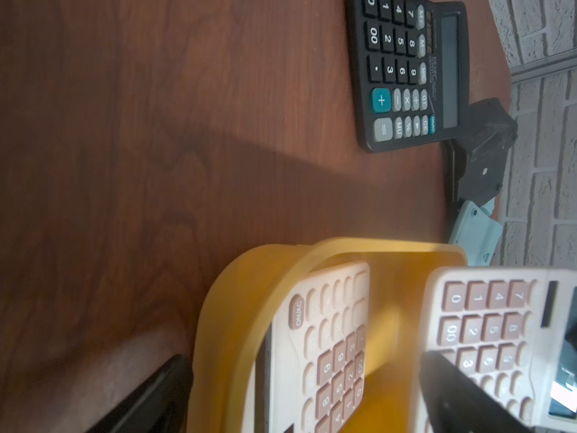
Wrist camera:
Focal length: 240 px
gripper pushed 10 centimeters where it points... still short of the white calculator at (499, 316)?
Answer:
No
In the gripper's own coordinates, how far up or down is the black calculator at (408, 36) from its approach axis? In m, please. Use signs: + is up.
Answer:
0.127
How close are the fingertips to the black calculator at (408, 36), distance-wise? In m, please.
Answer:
0.242
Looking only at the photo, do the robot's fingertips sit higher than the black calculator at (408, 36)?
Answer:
No
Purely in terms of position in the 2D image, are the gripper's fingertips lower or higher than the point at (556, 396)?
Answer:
Higher
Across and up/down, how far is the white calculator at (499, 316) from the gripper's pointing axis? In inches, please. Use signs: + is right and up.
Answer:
5.1, -1.5
